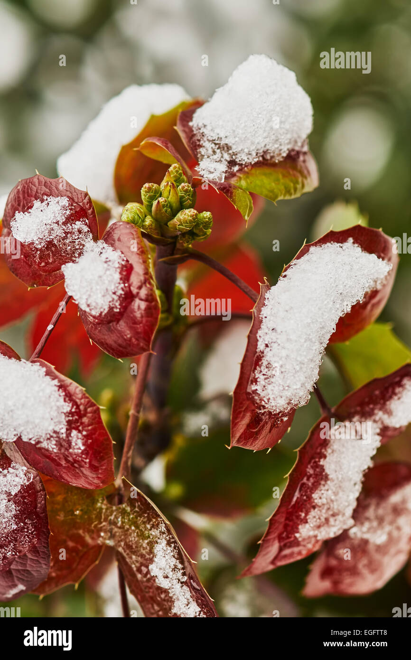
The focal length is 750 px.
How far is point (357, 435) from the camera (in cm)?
17.1
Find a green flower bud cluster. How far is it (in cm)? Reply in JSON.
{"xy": [169, 210], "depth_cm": 15.3}
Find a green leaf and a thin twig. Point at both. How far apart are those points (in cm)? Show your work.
Green leaf: at (280, 177), depth ≈ 16.5 cm
Thin twig: at (133, 418), depth ≈ 16.5 cm
Difference in the image plane ≈ 6.2 cm
Depth difference = 16.5 - 16.5 = 0.0 cm
Straight-line distance = √(difference in the image plane² + depth difference²) = √(6.2² + 0.0²) = 6.2 cm
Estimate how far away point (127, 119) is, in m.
0.196
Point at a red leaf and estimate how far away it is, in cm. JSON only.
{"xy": [293, 381], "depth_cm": 14.5}
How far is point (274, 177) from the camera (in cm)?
16.4
